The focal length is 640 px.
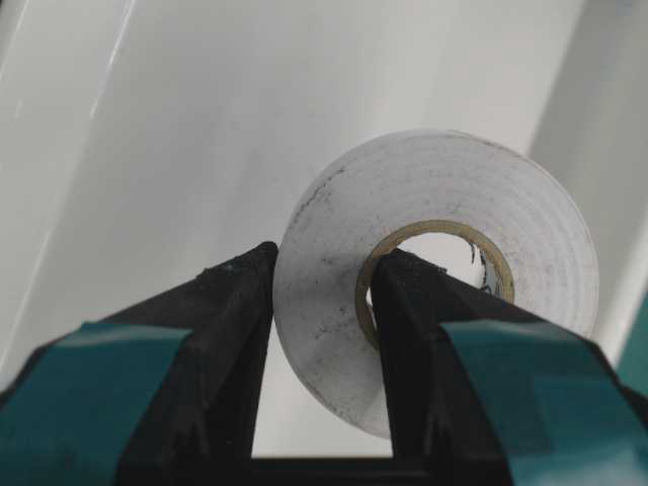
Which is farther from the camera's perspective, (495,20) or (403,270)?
(495,20)

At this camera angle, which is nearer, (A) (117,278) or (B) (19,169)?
(B) (19,169)

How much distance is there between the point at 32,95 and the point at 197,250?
7.9cm

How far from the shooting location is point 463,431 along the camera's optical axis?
0.075 metres

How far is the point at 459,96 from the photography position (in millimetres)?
244

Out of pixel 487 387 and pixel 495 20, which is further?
pixel 495 20

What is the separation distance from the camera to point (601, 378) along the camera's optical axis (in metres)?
0.079

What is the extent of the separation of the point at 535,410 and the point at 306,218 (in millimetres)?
72

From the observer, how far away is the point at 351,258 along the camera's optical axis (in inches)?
5.43

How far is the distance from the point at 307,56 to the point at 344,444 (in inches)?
5.85

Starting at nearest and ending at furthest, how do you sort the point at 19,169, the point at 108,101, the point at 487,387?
the point at 487,387 → the point at 19,169 → the point at 108,101

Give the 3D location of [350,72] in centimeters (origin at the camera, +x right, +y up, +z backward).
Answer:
(1.3, 6.3, -24.3)

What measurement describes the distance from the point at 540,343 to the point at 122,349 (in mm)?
57

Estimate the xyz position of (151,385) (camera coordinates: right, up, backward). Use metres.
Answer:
(-0.021, -0.019, -0.081)

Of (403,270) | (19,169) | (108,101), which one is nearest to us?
(403,270)

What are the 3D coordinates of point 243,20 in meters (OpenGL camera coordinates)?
(-0.027, 0.082, -0.243)

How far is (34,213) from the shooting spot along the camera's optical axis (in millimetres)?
234

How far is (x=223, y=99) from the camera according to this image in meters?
0.244

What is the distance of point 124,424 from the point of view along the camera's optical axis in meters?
0.073

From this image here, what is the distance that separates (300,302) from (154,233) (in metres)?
0.121

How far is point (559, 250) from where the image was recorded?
0.447 ft

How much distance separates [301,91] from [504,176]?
12.6 centimetres

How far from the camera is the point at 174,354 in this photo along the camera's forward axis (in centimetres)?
8.9
